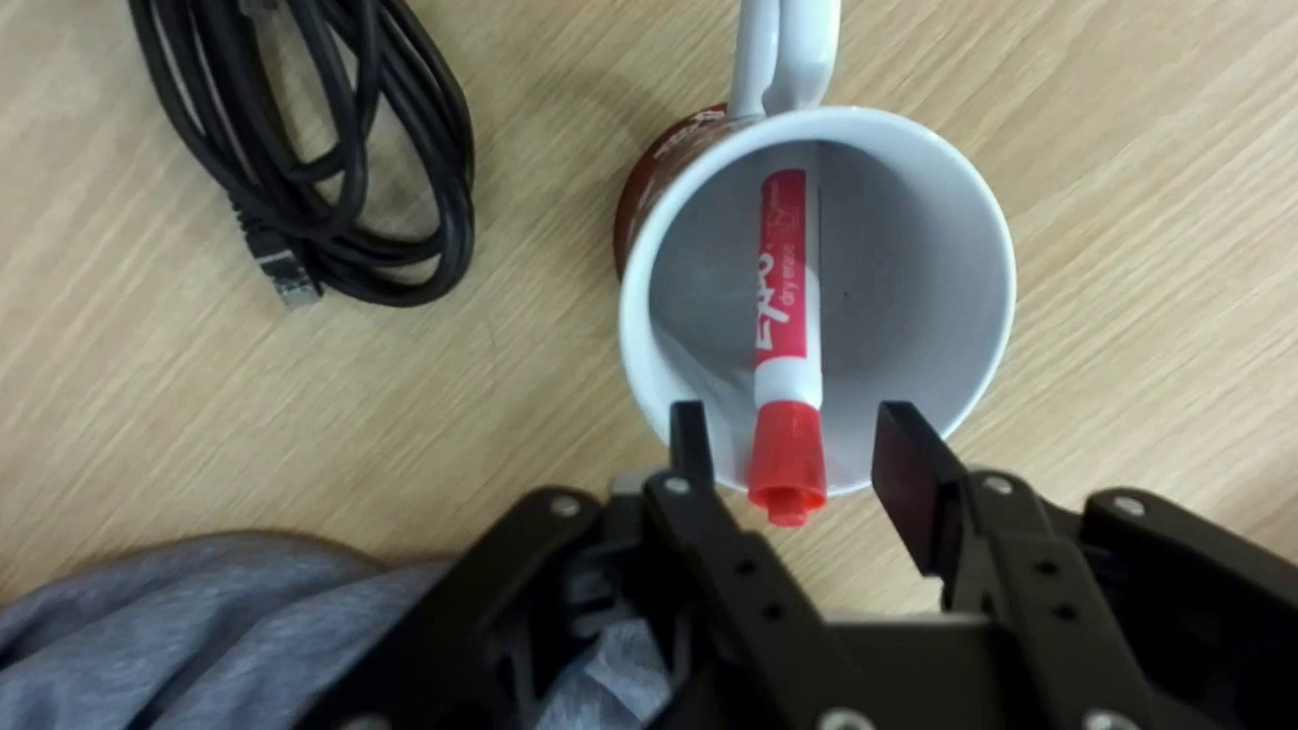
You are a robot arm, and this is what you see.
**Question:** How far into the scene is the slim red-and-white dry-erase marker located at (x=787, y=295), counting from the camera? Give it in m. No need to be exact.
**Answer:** Roughly 0.18 m

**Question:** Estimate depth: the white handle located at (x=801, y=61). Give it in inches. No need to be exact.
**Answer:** Roughly 6 in

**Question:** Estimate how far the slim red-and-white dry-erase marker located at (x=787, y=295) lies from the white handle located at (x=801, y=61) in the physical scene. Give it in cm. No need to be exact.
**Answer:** Roughly 5 cm

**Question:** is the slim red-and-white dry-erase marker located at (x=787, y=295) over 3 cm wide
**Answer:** No

